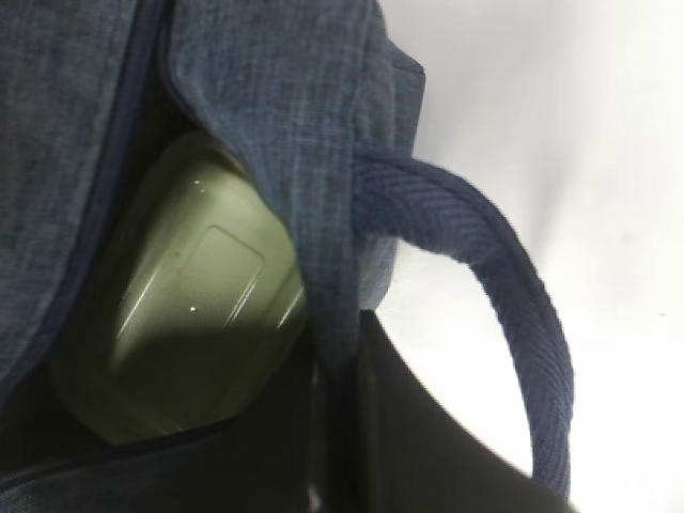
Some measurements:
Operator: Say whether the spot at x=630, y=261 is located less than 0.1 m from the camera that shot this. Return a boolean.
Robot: false
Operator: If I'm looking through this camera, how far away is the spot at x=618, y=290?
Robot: 0.274 m
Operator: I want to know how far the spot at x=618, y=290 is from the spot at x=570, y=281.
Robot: 0.024 m
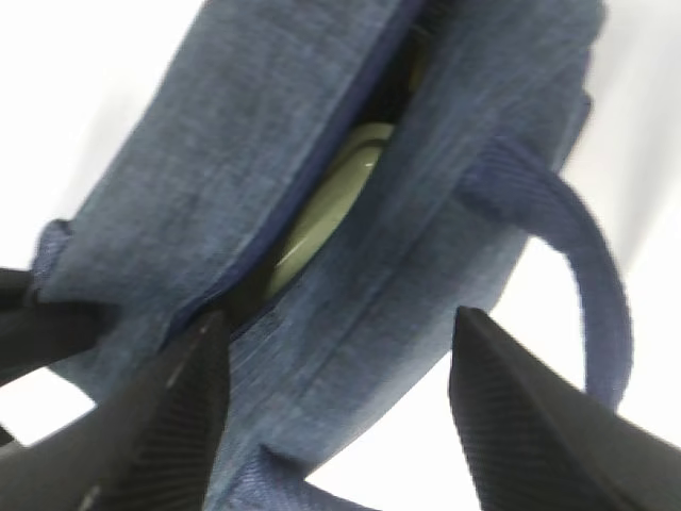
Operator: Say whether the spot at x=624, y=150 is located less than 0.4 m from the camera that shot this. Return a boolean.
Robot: true
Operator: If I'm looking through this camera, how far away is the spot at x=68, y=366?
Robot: 0.194 m
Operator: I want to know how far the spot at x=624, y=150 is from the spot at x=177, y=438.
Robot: 0.284 m
